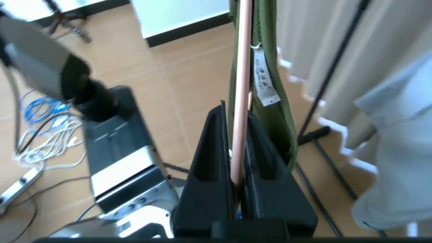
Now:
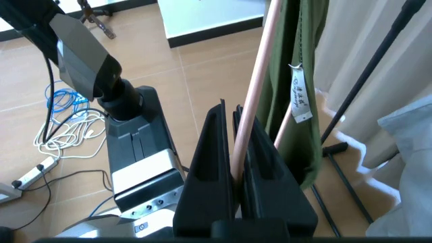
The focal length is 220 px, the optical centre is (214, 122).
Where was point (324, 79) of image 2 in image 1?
[302, 67]
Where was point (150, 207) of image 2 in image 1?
[133, 206]
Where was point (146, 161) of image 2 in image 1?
[125, 160]
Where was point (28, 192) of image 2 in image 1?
[12, 208]
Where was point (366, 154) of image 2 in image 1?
[348, 136]
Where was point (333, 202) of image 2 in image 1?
[320, 184]
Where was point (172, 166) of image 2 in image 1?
[152, 162]
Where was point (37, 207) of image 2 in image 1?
[23, 222]
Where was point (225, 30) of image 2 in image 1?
[202, 25]
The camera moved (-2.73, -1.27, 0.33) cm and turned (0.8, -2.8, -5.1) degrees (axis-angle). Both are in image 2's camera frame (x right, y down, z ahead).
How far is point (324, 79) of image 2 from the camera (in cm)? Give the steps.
Match in image 1: (302, 67)
Lens distortion: small
Without the rotation = (302, 67) rotated by (-0.8, 2.8, 5.1) degrees = (319, 78)
Disparity in x = 319 - 324 = -5 px, too small to triangulate
Depth by eye: about 125.2 cm
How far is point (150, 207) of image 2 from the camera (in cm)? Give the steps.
Match in image 1: (133, 206)
Lens distortion: small
Without the rotation = (133, 206) rotated by (-0.8, 2.8, 5.1) degrees = (137, 201)
Disparity in x = 137 - 150 = -13 px
Pixels from centre = 137 - 214 = -77 px
Depth = (focal length * move right - pixels from centre * move ahead) / disparity = (220 * (-2.73) - (-77) * 0.33) / (-13) = (-600.6 - (-25.41)) / (-13) = -575.19 / (-13) = 44.2 cm
